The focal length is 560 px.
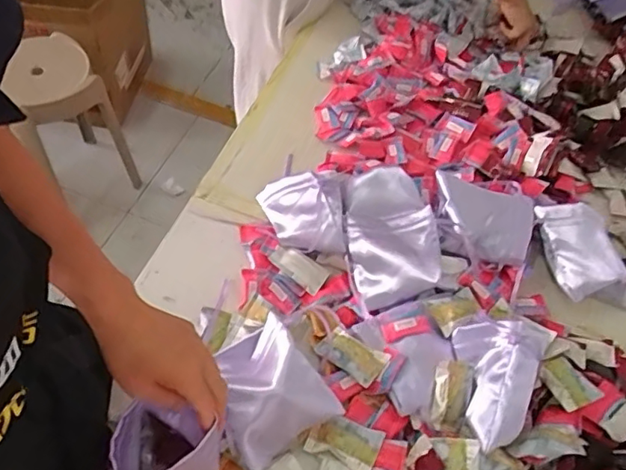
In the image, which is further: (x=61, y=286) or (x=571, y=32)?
(x=571, y=32)

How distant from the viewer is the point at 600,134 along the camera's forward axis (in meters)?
0.910

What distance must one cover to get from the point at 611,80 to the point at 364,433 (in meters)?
0.787

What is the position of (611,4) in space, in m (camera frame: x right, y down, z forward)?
(0.649, -0.502, 1.234)

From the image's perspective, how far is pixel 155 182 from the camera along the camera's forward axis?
1842 mm

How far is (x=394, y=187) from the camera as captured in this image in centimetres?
80.9

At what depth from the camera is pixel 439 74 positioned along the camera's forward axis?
0.996 meters

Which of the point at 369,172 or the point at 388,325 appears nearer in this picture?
the point at 388,325

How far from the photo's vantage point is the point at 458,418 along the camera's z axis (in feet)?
2.084

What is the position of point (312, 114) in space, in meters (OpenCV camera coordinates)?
(-0.001, -0.202, 0.940)

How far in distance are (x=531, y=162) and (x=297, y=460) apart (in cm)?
56.9

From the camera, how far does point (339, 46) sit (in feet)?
3.474

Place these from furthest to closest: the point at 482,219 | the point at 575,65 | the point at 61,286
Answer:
the point at 575,65 > the point at 482,219 > the point at 61,286

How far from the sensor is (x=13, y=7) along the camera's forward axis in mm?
855

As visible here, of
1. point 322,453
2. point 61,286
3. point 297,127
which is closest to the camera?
point 61,286

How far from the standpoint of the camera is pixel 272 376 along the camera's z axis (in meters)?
0.606

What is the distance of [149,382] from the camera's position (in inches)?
17.98

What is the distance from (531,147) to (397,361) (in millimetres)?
433

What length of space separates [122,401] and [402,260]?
0.379 metres

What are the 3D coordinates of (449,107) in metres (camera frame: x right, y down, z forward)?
(0.226, -0.211, 0.932)

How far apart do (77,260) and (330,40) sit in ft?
2.558

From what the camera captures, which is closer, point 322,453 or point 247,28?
point 322,453

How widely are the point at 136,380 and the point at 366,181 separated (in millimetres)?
457
